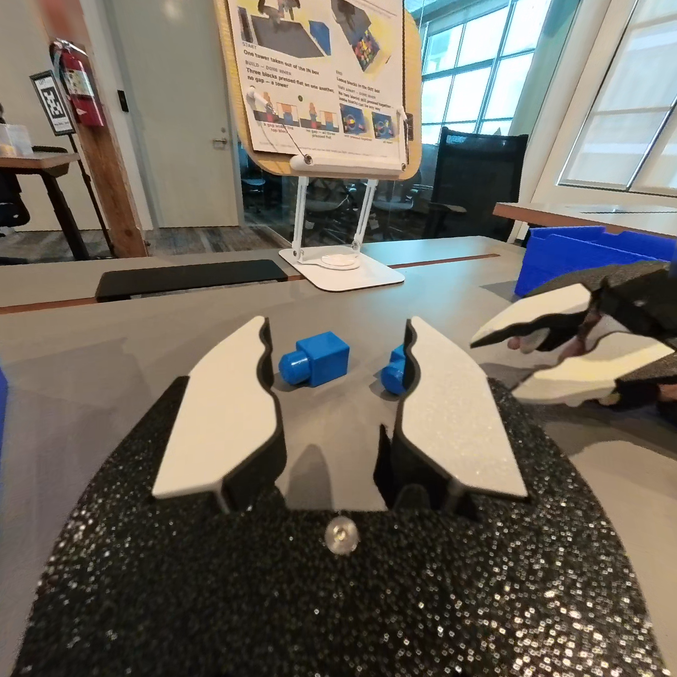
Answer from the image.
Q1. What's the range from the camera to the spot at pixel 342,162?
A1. 40.6 centimeters.

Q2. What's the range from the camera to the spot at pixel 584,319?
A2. 21.5 centimeters.

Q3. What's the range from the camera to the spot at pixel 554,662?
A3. 3.8 centimeters.

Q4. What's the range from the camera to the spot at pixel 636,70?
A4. 283.2 centimeters.

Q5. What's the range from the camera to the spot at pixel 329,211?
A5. 298.6 centimeters.

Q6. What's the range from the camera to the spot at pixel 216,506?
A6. 6.2 centimeters.

